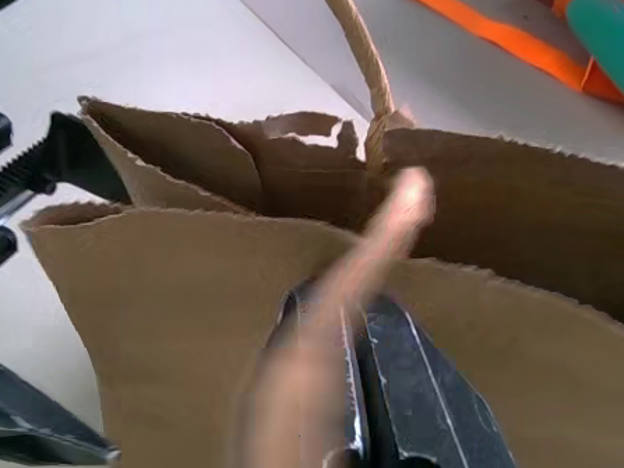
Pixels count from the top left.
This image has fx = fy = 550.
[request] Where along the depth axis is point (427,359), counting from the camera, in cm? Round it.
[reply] Looks like 7 centimetres.
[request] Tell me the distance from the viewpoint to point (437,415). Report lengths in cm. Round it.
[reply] Looks like 6 centimetres.
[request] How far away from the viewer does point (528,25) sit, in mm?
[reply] Point (528,25) sits about 393 millimetres away.
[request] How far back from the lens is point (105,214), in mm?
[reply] Close to 119 millimetres.
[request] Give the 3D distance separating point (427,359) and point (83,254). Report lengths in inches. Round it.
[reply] It comes to 4 inches.
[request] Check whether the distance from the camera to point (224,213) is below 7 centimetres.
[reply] nope
